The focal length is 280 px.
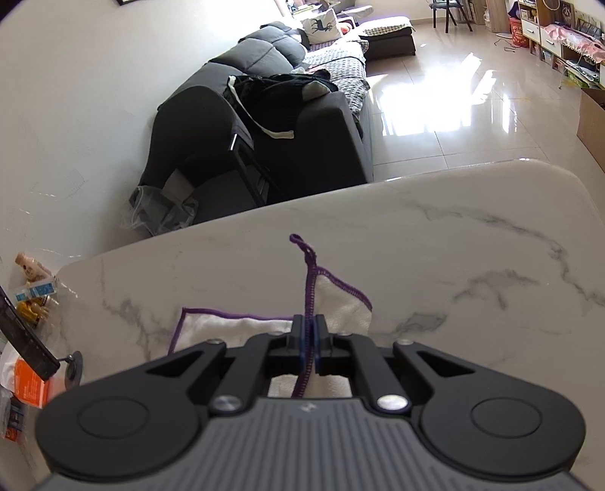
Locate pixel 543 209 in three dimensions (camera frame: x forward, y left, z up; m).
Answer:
(0.197, -0.219, 0.041)

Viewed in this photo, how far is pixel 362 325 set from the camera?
0.208 meters

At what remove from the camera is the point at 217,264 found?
1.063 feet

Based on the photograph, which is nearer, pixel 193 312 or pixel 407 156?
pixel 193 312

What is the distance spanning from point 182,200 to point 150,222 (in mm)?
248

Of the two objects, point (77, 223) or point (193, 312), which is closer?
point (193, 312)

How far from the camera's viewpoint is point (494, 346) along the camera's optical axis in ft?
0.533

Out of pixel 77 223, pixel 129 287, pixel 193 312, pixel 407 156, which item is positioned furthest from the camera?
pixel 407 156

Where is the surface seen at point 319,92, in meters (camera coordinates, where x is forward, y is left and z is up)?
(0.940, -0.029, 0.604)

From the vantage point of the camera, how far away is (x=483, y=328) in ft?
0.570

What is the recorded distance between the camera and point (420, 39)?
2.558 meters

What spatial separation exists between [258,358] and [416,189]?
24.5 centimetres

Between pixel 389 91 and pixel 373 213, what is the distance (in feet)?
7.076

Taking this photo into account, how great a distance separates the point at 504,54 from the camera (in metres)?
1.796

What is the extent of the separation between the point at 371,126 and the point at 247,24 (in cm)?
159.0

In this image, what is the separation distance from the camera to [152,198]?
897 millimetres

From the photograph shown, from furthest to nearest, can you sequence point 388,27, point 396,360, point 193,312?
point 388,27, point 193,312, point 396,360

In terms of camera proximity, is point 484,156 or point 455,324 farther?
point 484,156

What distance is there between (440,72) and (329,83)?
1.601 m

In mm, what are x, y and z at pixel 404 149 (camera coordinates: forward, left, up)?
(1474, -532, 587)

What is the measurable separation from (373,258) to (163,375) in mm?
206

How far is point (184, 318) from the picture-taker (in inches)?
11.61

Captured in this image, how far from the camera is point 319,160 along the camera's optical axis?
103.3 cm
